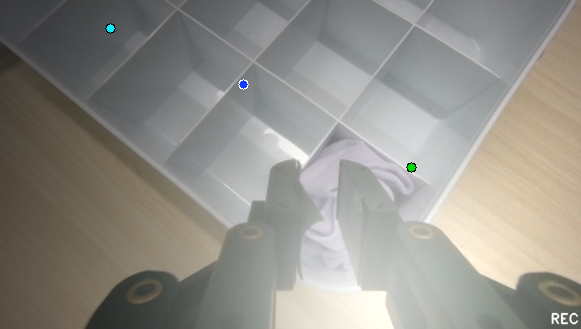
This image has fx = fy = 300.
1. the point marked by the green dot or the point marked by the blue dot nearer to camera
point marked by the blue dot
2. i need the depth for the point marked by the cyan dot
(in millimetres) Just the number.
222
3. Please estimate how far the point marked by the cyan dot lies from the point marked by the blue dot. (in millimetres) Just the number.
126
